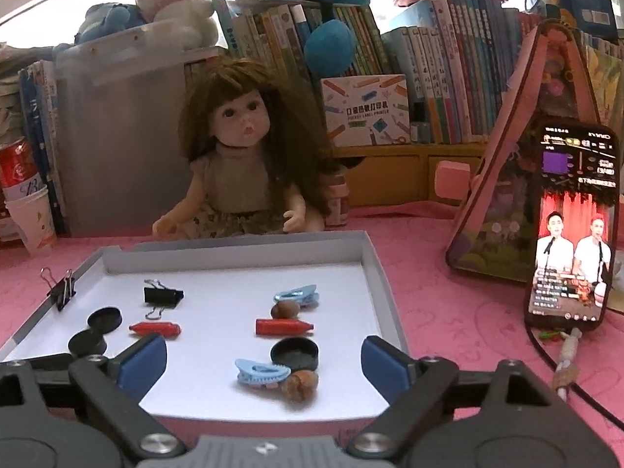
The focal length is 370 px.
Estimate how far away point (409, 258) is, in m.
0.372
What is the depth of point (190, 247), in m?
0.388
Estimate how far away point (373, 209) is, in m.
0.484
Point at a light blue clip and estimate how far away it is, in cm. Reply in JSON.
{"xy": [253, 372], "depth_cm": 23.2}
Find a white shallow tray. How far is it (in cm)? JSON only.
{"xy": [228, 280], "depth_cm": 36.7}
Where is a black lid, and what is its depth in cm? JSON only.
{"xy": [297, 353], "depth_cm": 25.3}
